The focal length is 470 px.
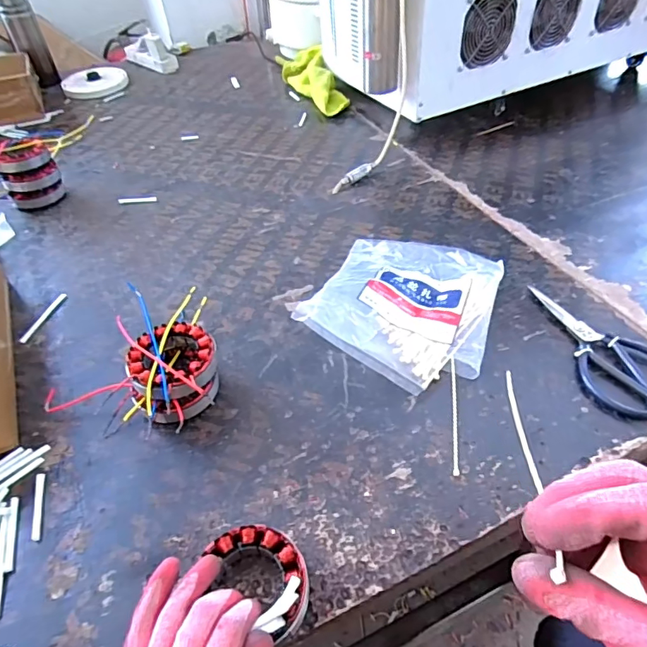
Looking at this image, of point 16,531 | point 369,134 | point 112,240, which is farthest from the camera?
point 369,134

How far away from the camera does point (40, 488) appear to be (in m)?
0.434

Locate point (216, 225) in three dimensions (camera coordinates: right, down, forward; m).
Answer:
(-0.169, -0.154, 0.740)

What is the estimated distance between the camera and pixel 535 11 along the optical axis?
2.723 feet

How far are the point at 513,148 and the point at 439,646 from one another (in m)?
0.894

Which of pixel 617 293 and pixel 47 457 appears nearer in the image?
pixel 47 457

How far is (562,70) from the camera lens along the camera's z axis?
93.4cm

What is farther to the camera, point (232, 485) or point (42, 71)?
point (42, 71)

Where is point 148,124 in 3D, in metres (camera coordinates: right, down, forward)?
(-0.380, -0.433, 1.021)

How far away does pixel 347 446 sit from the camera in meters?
0.455

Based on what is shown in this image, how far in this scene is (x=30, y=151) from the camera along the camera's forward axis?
2.470 ft

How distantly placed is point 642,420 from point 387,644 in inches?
19.39

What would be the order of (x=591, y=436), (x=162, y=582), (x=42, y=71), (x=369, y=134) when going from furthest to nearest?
(x=42, y=71) > (x=369, y=134) > (x=591, y=436) > (x=162, y=582)

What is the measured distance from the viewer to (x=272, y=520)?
0.409m

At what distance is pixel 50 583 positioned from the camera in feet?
1.235

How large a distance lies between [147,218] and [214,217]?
10.9 cm

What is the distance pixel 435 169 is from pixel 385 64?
0.196m

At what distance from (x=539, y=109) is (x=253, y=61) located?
73.5 cm

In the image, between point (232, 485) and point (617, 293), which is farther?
point (617, 293)

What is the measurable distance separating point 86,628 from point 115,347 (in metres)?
0.309

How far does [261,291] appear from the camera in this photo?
62.5 centimetres

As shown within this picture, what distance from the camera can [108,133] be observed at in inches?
39.32

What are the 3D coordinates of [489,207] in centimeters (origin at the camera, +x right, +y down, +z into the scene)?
(25.7, -18.0, 72.8)
